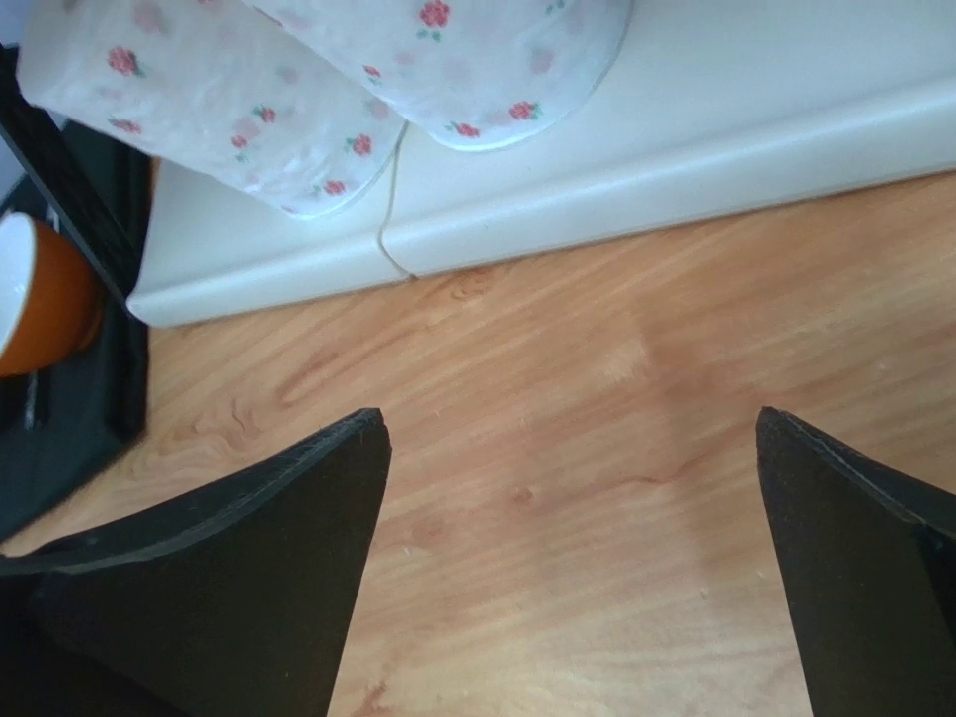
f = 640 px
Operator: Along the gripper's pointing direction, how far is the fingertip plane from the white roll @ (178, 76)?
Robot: 140 millimeters.
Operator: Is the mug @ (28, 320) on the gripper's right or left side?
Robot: Left.
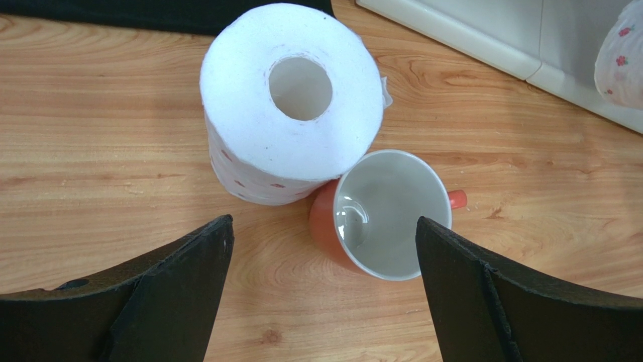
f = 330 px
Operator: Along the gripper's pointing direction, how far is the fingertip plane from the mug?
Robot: 91 millimeters.
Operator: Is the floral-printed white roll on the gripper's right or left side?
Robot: Right.
